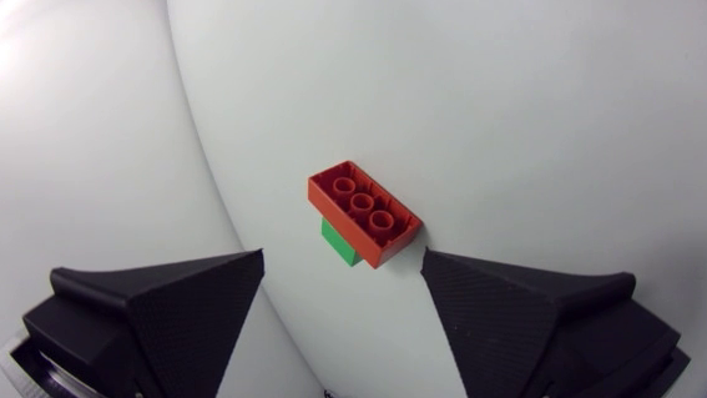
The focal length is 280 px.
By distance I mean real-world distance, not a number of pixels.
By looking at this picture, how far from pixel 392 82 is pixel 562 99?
8.3cm

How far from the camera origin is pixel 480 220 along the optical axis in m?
0.12

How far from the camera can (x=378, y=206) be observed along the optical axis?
0.552 ft

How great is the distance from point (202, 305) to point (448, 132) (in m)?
0.12

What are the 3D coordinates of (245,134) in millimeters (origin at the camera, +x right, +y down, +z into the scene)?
(-135, -80, 328)

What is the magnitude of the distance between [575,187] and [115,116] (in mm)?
824

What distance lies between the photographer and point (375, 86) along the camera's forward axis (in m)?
0.14

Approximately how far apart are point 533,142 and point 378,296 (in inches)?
6.89

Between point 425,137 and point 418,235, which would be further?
point 418,235

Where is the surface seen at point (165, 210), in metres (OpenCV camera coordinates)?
(-0.446, 0.033, 0.567)

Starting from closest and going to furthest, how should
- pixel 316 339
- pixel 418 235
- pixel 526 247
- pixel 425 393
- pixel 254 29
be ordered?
pixel 526 247 < pixel 418 235 < pixel 254 29 < pixel 425 393 < pixel 316 339

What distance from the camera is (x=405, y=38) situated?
0.11m

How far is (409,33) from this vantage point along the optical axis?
11.1 cm

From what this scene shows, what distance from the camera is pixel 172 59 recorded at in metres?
0.60

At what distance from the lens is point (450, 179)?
12.9 cm

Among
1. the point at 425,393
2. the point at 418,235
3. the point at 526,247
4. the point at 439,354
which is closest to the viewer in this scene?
the point at 526,247

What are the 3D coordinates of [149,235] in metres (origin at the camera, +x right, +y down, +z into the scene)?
(-0.477, 0.093, 0.536)

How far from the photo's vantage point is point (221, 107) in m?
0.38

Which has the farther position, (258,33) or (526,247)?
(258,33)

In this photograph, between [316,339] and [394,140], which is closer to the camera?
[394,140]

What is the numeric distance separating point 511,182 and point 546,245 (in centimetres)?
3.2

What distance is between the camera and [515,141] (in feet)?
0.32

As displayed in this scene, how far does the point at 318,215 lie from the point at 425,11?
0.620ft
